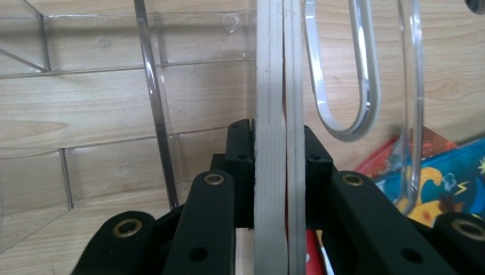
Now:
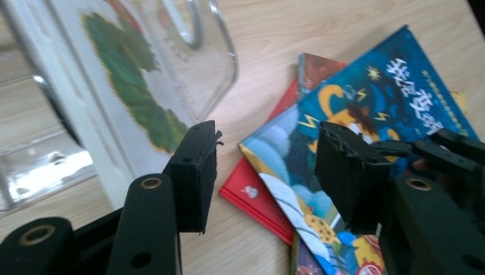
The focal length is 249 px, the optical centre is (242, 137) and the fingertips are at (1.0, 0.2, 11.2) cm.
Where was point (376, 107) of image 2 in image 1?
[473, 206]
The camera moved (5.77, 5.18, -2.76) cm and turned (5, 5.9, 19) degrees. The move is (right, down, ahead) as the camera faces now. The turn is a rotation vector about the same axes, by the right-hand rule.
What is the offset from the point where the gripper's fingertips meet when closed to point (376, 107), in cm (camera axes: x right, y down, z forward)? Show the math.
Same point in image 1: (473, 206)
Lens distortion: small
With the camera's turn undone = (473, 206) rotated by (-5, -5.9, -19) degrees = (444, 152)
Parallax in x = 444 - 376 = 68 px
Pixels from centre = 444 - 242 = 202 px
Depth = (focal length · move right - pixels from centre · move ahead) / parallax = (249 · 5.77 - 202 · (-2.76)) / 68 = (1436.73 - (-557.52)) / 68 = 1994.25 / 68 = 29.3 cm
Right of the camera ≈ 15.9 cm
Down from the camera ≈ -3.6 cm
From the fingertips = (right, down, depth) - fingertips = (15.9, -3.6, 29.3) - (1.0, 0.2, 11.2) = (14.9, -3.8, 18.1) cm
Would the fingertips close on that exact spot? no
